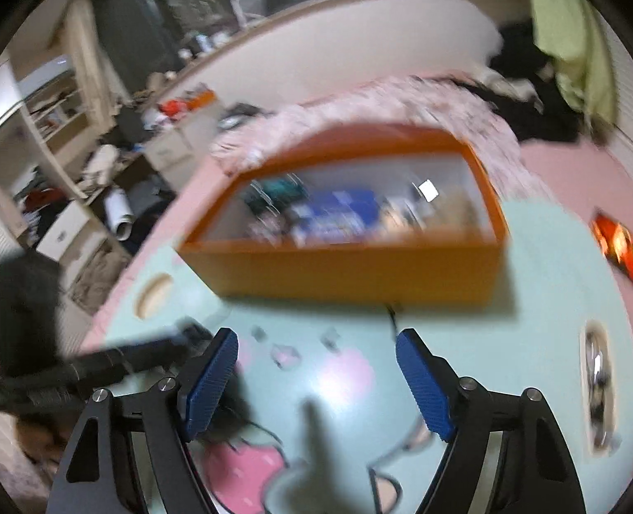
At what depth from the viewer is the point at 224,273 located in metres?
0.202

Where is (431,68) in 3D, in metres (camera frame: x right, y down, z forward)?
(0.547, -0.918, 0.881)

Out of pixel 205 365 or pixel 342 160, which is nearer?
pixel 205 365

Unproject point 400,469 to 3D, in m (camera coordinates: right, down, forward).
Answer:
(0.045, 0.111, 0.094)

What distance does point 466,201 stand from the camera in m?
0.175

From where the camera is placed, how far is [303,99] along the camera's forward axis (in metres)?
1.106

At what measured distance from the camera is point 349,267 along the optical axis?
0.492 feet

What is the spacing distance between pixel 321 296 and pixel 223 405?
0.375 feet

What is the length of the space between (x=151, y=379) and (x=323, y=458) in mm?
187

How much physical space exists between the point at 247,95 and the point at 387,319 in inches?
52.70

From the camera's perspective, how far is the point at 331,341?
0.166 meters

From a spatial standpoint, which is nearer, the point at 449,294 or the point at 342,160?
the point at 449,294

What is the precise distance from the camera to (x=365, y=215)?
21.6 centimetres

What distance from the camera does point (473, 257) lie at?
11.5cm

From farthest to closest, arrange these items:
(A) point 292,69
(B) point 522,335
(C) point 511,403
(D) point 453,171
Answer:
(A) point 292,69, (D) point 453,171, (B) point 522,335, (C) point 511,403

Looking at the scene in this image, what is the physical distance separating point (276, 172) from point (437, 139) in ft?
0.516

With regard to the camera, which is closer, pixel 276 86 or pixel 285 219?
pixel 285 219

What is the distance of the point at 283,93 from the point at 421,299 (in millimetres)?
1282

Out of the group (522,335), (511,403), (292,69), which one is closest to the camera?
(511,403)

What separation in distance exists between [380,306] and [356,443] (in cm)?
9.3

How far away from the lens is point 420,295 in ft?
0.498

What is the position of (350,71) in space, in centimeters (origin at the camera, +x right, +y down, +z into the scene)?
(16.1, -89.2, 97.9)

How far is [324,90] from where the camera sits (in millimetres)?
1068
